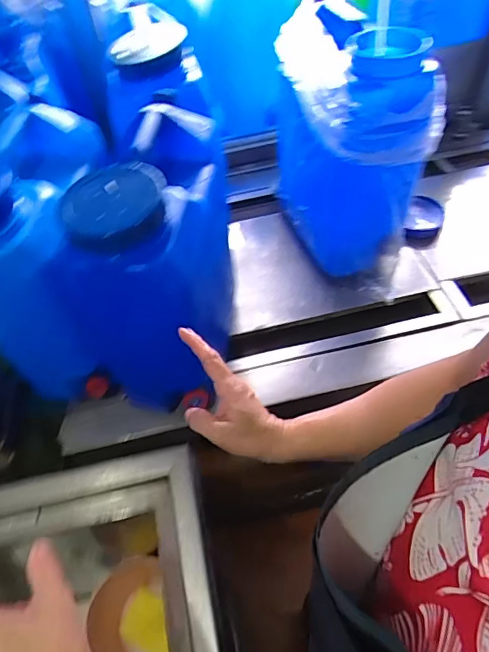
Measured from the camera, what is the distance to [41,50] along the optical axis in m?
0.963

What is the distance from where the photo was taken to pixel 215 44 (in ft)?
3.887

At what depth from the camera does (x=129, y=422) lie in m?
0.824

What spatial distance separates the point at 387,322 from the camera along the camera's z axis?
2.984 ft

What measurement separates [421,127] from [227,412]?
0.559 metres

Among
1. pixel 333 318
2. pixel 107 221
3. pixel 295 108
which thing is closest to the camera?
pixel 107 221

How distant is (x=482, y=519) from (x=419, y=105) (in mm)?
644

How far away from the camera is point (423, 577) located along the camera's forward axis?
0.249 meters

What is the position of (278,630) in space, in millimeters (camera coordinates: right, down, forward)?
(116, 1031, 1546)

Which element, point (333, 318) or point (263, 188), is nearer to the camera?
point (333, 318)

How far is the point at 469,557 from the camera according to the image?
22.4 cm

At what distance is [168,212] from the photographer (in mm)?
548

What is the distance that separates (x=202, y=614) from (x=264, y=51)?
1242 millimetres

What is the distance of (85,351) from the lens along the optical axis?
27.10 inches

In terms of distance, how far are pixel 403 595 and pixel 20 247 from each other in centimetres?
49.9

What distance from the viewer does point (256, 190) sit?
1.198 meters

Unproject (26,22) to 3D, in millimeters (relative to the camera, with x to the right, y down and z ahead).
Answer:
(-487, -676, 1028)

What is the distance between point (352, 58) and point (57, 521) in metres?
0.752

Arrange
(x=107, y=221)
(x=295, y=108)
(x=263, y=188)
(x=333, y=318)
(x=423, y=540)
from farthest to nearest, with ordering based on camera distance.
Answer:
(x=263, y=188), (x=333, y=318), (x=295, y=108), (x=107, y=221), (x=423, y=540)

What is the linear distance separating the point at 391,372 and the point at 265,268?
346 mm

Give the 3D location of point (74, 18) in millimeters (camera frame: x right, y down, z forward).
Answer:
(-373, -675, 1018)

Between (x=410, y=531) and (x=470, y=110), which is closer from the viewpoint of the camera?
(x=410, y=531)

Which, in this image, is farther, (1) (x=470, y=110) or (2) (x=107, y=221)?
(1) (x=470, y=110)
